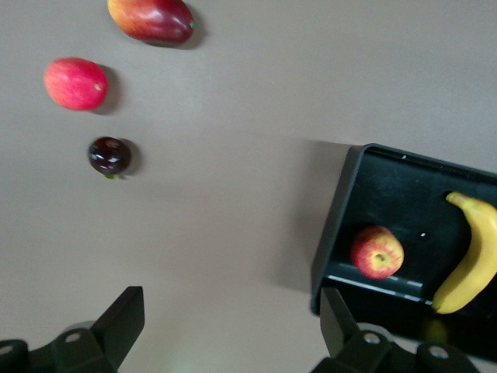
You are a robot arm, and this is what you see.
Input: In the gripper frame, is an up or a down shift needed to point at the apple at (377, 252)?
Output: down
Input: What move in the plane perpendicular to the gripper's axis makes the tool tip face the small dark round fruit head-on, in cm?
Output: left 19.8 cm, up 8.8 cm
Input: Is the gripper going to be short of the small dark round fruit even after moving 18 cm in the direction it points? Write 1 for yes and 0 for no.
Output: 1
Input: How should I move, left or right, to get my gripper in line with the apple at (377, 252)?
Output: right
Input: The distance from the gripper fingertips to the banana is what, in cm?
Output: 43.2 cm
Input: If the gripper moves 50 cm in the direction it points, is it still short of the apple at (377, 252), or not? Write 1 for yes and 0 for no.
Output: 0
